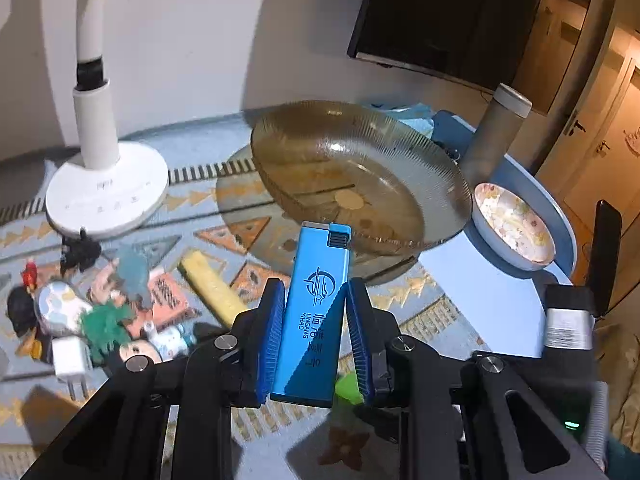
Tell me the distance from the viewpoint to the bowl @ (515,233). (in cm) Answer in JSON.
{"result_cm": 42.0}
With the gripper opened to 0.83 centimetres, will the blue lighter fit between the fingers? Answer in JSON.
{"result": false}
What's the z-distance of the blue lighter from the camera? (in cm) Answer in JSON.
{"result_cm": 8.5}
